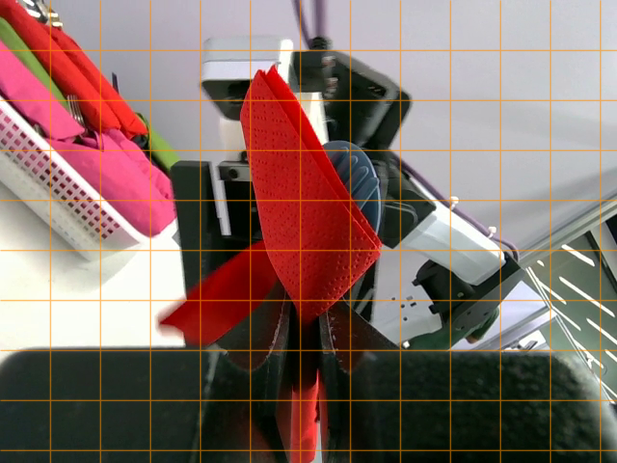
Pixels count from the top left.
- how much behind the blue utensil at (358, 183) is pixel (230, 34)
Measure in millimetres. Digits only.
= 562
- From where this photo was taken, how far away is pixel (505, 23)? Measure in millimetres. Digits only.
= 660
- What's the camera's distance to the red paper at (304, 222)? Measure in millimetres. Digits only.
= 98
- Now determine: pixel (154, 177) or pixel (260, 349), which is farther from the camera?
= pixel (154, 177)
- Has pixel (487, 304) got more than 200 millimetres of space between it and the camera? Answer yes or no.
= Yes
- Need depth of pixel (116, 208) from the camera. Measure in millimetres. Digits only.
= 456
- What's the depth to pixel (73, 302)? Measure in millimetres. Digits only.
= 450
